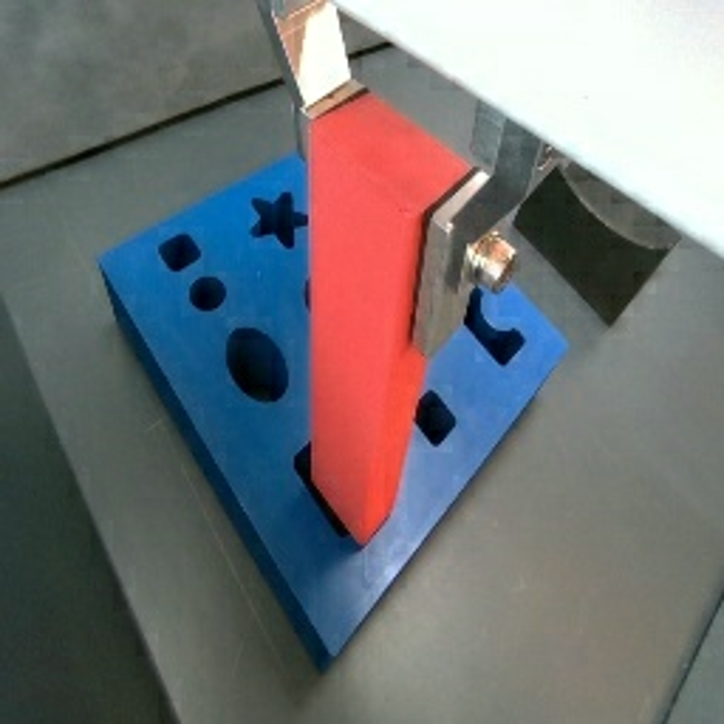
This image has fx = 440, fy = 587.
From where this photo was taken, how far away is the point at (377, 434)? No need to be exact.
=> about 164 millimeters
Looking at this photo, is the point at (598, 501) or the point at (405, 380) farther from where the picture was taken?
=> the point at (598, 501)
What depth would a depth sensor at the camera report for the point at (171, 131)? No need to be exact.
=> about 420 millimeters
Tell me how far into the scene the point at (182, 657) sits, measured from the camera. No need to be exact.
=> about 233 millimeters
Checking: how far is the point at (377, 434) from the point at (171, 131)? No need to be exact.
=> about 366 millimeters
